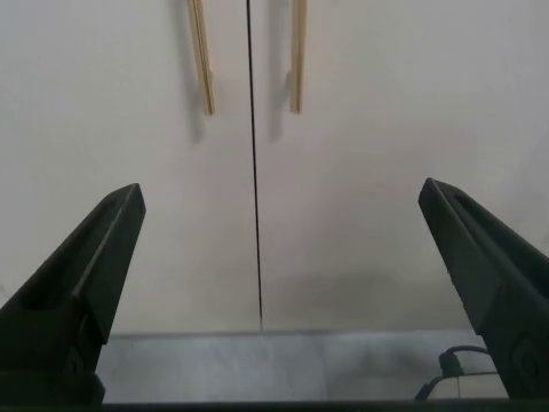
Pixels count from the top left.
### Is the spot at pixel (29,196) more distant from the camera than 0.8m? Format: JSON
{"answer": false}

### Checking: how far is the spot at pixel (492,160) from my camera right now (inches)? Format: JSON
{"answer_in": 17.3}

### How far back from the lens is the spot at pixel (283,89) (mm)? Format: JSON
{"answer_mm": 356}

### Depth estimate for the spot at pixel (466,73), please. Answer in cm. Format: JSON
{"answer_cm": 36.1}

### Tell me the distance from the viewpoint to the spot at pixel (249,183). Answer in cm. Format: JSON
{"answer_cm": 43.4}

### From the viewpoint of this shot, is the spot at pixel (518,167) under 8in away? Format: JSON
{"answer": false}

